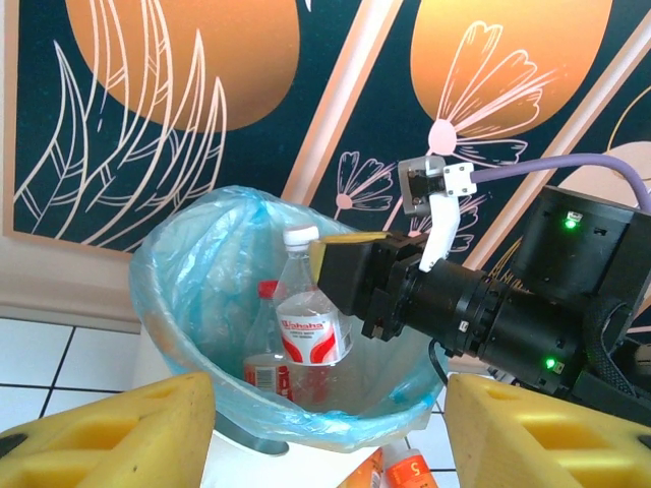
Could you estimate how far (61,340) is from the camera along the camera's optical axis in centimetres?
53.2

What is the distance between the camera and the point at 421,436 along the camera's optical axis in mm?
650

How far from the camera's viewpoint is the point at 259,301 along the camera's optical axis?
0.481 m

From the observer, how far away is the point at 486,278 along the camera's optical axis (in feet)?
0.915

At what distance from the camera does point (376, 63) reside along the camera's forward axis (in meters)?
0.473

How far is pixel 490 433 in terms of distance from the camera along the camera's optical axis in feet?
0.231

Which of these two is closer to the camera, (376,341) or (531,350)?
(531,350)

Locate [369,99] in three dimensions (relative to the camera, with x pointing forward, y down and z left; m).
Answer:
(0.496, -0.182, -0.057)

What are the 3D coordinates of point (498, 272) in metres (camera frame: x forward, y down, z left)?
(0.737, 0.049, -0.322)

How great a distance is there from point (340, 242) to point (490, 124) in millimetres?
368

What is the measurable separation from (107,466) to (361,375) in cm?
40.3

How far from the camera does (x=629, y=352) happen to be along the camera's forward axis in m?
0.238

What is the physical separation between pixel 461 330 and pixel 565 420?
0.203 meters

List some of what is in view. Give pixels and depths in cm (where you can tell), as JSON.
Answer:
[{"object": "teal bag", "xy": [194, 276], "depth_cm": 37.2}, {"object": "clear bottle", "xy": [309, 325]}, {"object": "red-capped bottle", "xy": [267, 358]}]

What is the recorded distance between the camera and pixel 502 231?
0.677 m

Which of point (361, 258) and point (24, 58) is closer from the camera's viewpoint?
point (361, 258)

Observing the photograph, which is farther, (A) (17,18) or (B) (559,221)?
(A) (17,18)

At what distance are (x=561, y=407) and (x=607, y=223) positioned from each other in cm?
18.7
